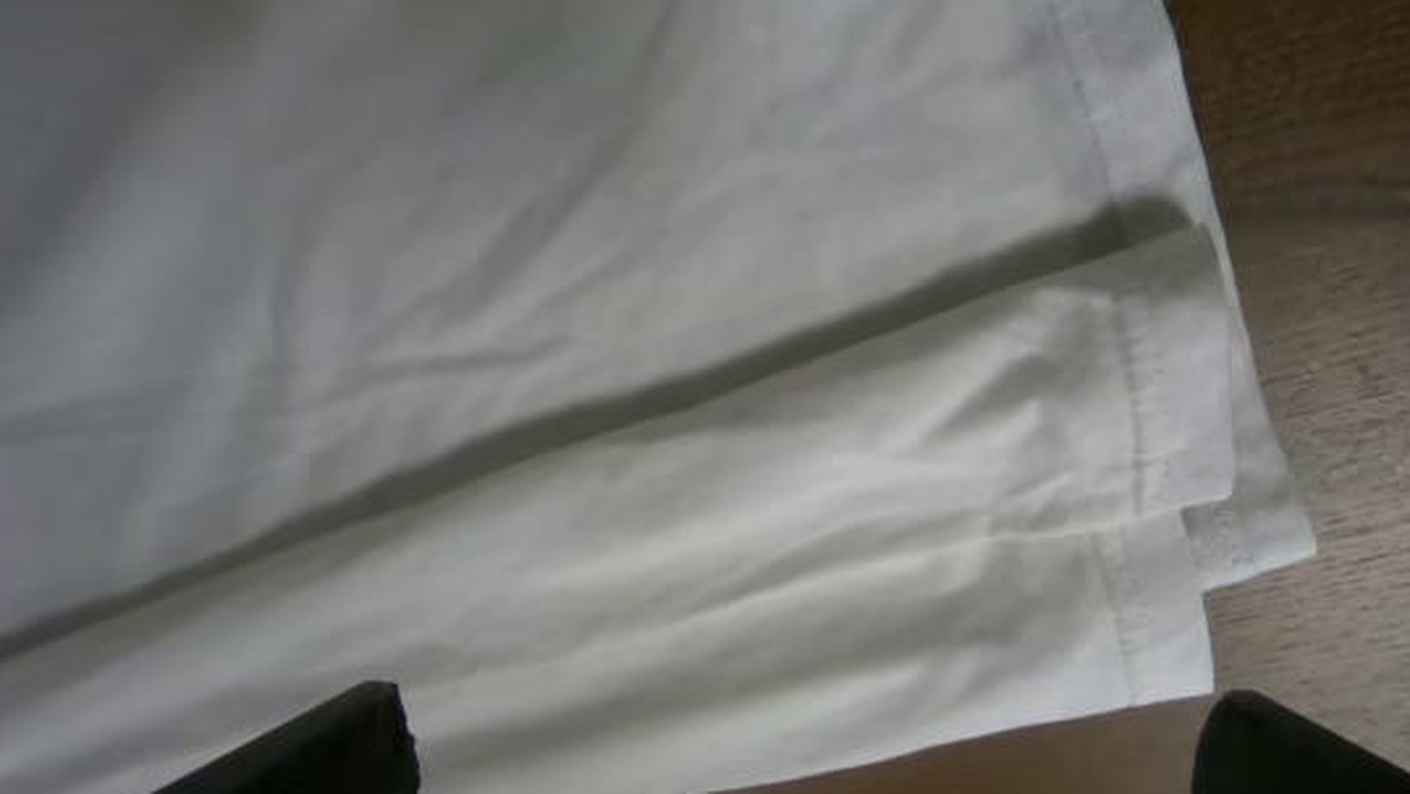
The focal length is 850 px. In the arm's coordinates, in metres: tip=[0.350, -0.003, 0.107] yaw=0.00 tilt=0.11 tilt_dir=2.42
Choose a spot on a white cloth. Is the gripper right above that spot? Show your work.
White cloth: at (436, 200)
Spot straight below the gripper: (849, 399)
Error right in the picture ≈ -0.096 m
Error up in the picture ≈ 0.045 m
Picture right, in the arm's axes = (cos(yaw), sin(yaw)) = (cos(0.00), sin(0.00)) = (1.000, 0.000)
Picture up, in the arm's axes = (-sin(yaw), cos(yaw)) = (0.000, 1.000)
Move = error right × picture right + error up × picture up = -0.096 × (1.000, 0.000) + 0.045 × (0.000, 1.000) = (-0.096, 0.045) m
Goal = tip + move = (0.350, -0.003) + (-0.096, 0.045) = (0.254, 0.042) m
Length of the move = √((-0.096)² + 0.045²) = 0.106 m
Lined up (within 0.02 m)? 0.106 ≥ 0.02, so no
